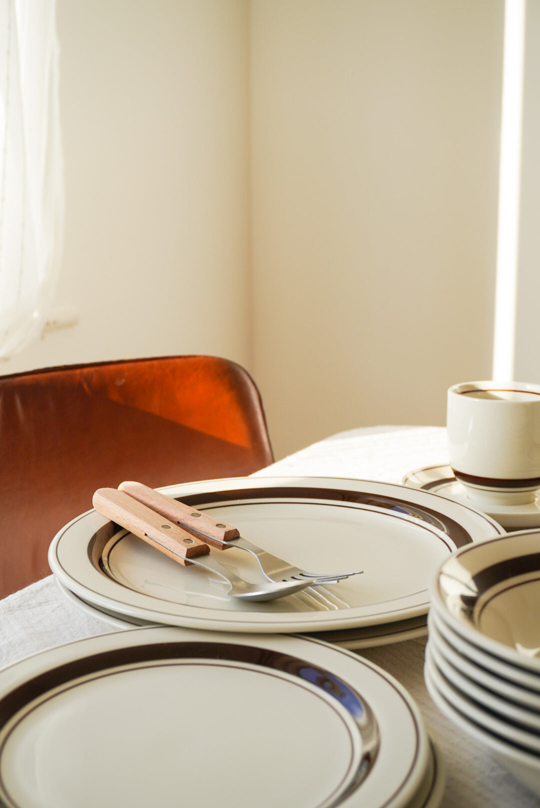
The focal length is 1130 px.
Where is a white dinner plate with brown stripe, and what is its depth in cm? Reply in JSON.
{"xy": [291, 535], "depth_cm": 70.9}
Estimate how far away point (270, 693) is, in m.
0.514
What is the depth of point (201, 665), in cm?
53.3
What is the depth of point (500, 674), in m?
0.446
